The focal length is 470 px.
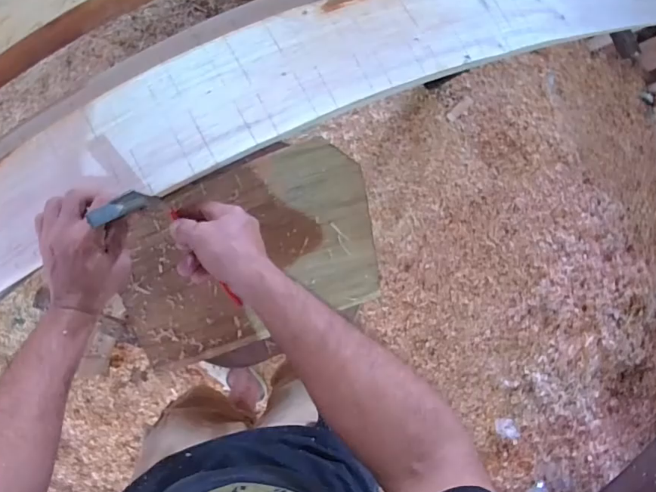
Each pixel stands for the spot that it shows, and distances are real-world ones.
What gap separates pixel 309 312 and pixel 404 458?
0.154 m

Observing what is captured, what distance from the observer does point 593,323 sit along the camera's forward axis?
1361 mm

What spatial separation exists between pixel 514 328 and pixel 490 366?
0.144m

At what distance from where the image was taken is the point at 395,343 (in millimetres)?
1387

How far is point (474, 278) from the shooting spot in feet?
4.629

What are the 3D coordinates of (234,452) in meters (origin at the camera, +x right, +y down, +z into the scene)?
(-0.112, 0.259, 0.536)

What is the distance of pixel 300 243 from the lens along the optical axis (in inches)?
28.52

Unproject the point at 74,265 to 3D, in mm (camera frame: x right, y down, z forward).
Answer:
(-245, 12, 408)

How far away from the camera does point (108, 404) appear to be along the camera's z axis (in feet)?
4.109

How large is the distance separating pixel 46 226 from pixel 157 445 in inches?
14.79

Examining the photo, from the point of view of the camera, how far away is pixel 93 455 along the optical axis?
4.034 feet

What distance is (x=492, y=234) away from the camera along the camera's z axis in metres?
1.428

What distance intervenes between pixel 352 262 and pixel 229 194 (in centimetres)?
21.5

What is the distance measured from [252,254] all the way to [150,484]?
32.7 cm

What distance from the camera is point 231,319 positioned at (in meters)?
0.706

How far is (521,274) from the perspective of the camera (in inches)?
55.93

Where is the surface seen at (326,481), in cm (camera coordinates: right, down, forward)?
(0.8, 28.4, 52.2)
